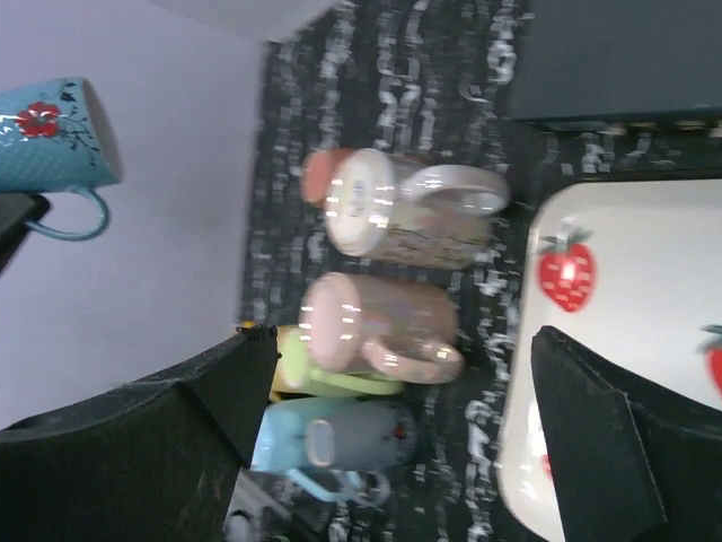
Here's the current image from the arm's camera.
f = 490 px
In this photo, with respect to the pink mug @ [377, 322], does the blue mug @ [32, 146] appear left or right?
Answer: left
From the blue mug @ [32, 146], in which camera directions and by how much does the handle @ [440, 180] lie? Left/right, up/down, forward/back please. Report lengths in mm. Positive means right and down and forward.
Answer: (282, 21, 17)
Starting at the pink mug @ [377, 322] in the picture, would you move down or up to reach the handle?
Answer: up
